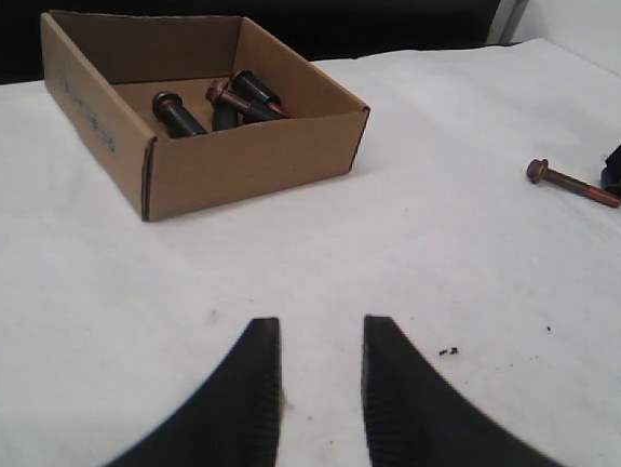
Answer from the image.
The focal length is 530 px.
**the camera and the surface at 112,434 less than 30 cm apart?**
yes

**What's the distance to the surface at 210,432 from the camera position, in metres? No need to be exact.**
0.07 m

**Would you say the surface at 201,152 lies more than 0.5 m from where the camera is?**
no

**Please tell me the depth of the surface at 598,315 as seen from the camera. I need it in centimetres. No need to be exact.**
31 cm

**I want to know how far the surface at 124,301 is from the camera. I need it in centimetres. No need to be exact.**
24 cm

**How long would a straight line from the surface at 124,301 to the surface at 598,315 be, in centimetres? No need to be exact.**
26 cm

